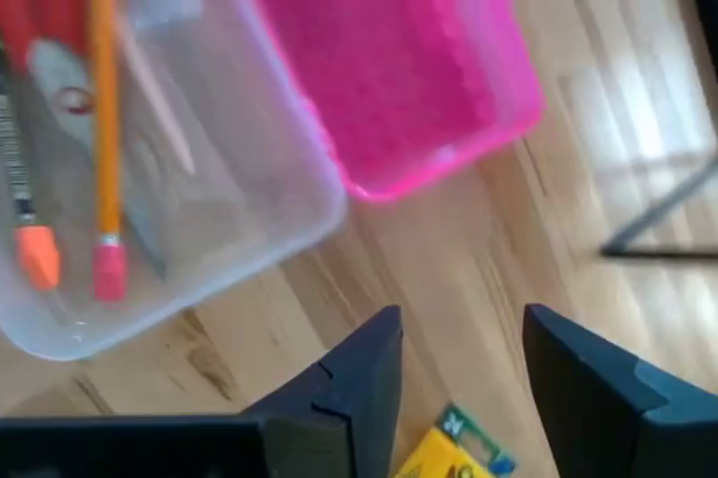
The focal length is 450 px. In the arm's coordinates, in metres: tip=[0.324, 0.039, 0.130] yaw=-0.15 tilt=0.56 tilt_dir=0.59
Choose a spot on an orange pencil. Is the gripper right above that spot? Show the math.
Orange pencil: at (111, 271)
Going straight down, the gripper lands at: (334, 282)
Gap right in the picture ≈ -0.099 m
Gap up in the picture ≈ 0.008 m
Picture right, in the arm's axes = (cos(yaw), sin(yaw)) = (cos(-0.15), sin(-0.15)) = (0.989, -0.149)
Picture up, in the arm's axes = (-sin(yaw), cos(yaw)) = (0.149, 0.989)
Move = gap right * picture right + gap up * picture up = -0.099 * (0.989, -0.149) + 0.008 * (0.149, 0.989) = (-0.097, 0.023) m
New position = tip + move = (0.324, 0.039) + (-0.097, 0.023) = (0.227, 0.062) m
Distance to move = sqrt((-0.097)^2 + 0.023^2) = 0.100 m
Lined up (within 0.02 m)? 0.100 >= 0.02, so no
